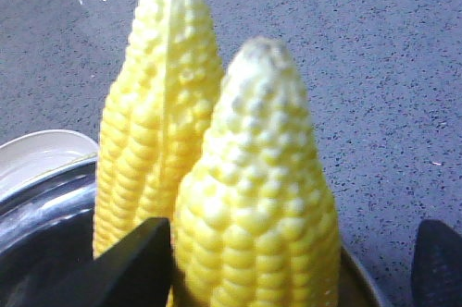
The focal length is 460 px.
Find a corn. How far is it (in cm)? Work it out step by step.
Location: (255, 236)
Edges: (176, 206), (334, 206)
Apparent span = 334 - 176 = 158 px
True span ≈ 3.5 cm
Depth = focal length × true span / apparent span = 460 × 3.5 / 158 = 10.2 cm
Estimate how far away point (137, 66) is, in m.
0.122
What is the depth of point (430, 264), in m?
0.111
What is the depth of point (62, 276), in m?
0.221
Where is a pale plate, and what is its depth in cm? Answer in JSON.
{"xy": [30, 156], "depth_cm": 41.7}
